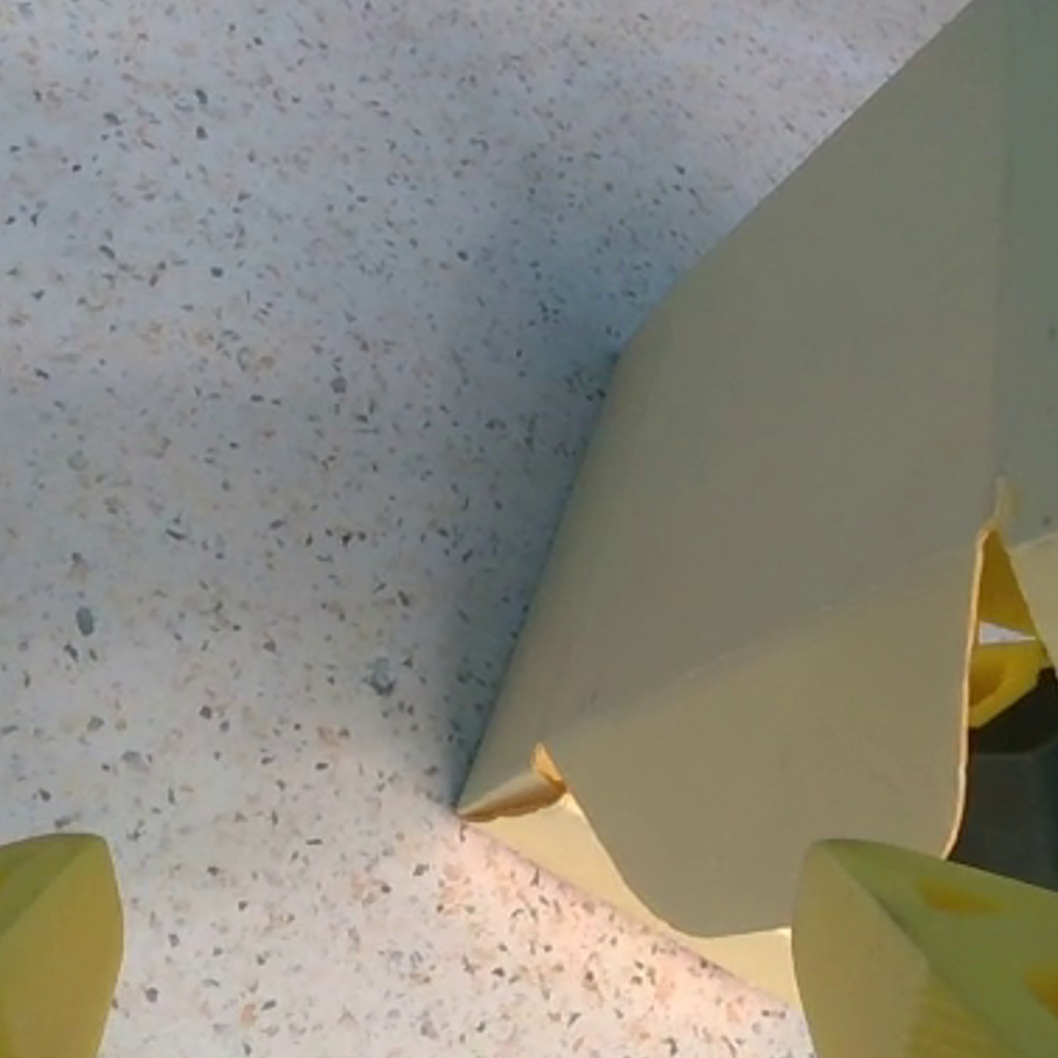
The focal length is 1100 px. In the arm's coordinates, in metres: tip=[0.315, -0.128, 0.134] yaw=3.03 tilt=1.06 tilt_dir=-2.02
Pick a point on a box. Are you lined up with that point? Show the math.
Box: pixel (862, 467)
Spot straight below the gripper: (90, 980)
Gap right in the image ≈ 0.066 m
Gap up in the image ≈ 0.063 m
Image right, in the arm's axes = (cos(yaw), sin(yaw)) = (cos(3.03), sin(3.03)) = (-0.994, 0.111)
Image up, in the arm's axes = (-sin(yaw), cos(yaw)) = (-0.111, -0.994)
Move = gap right × image right + gap up × image up = 0.066 × (-0.994, 0.111) + 0.063 × (-0.111, -0.994) = (-0.073, -0.055) m
Goal = tip + move = (0.315, -0.128) + (-0.073, -0.055) = (0.242, -0.183) m
Length of the move = √((-0.073)² + (-0.055)²) = 0.091 m
Lined up (within 0.02 m)? 0.091 ≥ 0.02, so no
